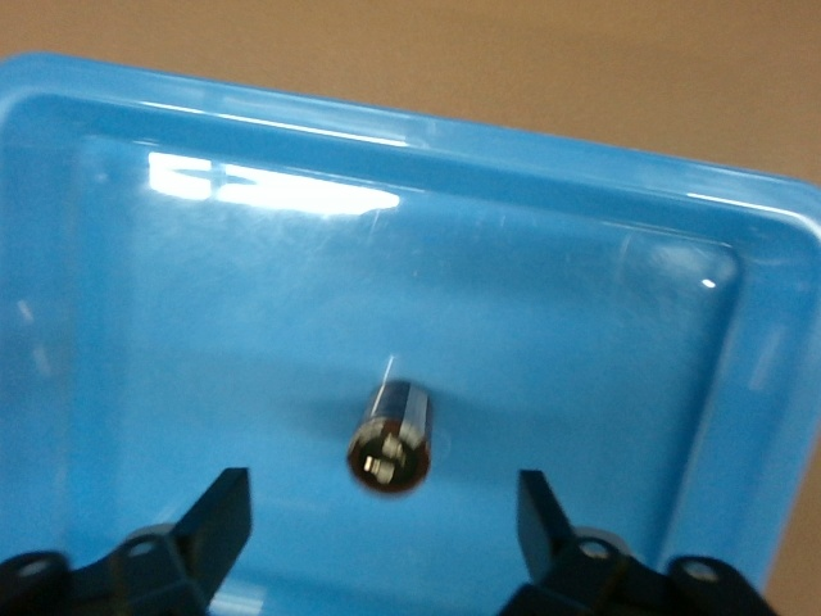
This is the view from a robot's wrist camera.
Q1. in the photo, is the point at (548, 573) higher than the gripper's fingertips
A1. no

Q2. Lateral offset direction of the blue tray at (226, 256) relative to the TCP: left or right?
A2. left

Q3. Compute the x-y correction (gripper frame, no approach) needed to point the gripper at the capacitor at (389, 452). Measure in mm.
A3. right 2 mm / up 14 mm

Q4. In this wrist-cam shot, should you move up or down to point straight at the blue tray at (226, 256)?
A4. up

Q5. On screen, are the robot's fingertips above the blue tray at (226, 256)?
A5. no

